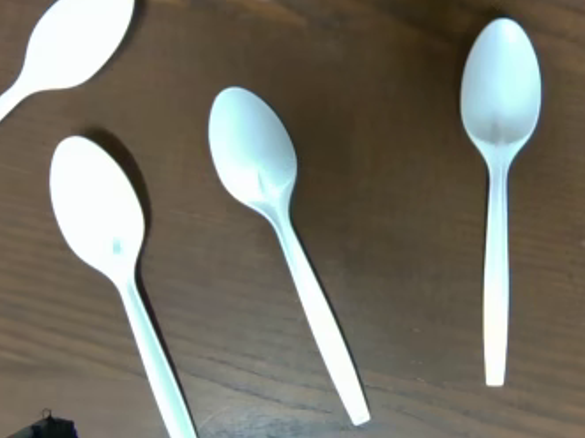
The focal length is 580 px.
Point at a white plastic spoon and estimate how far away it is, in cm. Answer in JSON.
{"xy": [502, 82], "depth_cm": 26.4}
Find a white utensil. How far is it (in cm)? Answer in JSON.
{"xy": [82, 27], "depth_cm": 26.4}
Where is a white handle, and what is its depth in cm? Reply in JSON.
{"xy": [159, 373], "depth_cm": 26.5}
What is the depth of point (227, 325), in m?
0.268
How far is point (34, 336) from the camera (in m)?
0.266
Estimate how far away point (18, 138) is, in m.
0.271
